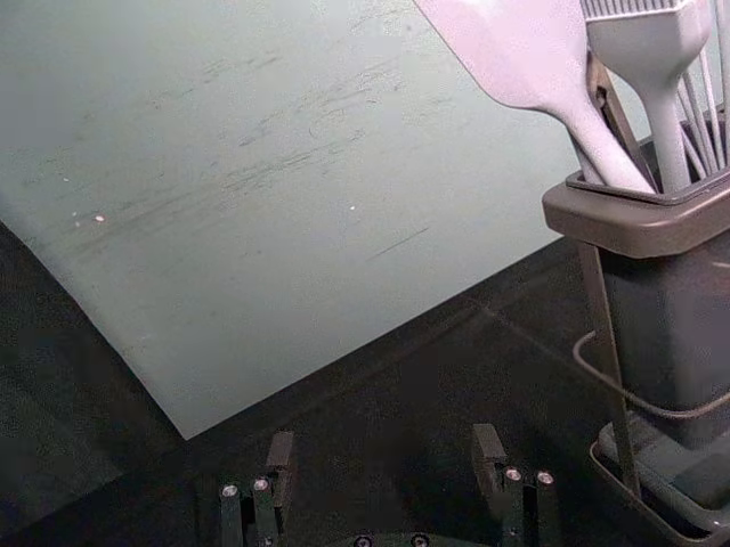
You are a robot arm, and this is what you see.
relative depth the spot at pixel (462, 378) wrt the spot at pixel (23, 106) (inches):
-7.2
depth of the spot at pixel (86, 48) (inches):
20.6
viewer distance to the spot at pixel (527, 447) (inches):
10.5
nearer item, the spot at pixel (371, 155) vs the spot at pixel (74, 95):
spot at pixel (74, 95)
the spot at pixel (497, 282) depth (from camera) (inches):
17.0
